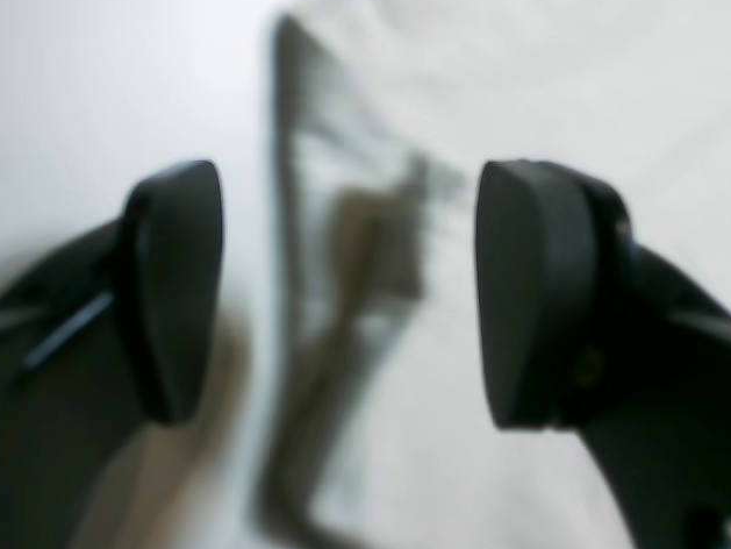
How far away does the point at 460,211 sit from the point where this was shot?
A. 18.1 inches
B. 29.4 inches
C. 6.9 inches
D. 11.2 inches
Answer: C.
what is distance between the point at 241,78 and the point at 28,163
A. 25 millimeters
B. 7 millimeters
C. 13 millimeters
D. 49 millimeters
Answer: D.
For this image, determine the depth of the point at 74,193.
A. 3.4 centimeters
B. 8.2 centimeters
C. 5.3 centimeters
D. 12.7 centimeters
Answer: D.
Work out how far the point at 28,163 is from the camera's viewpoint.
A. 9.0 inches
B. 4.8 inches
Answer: B.
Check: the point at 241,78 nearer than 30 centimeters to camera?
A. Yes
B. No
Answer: A.
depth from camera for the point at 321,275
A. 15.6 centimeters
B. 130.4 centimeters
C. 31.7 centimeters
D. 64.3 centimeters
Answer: A.
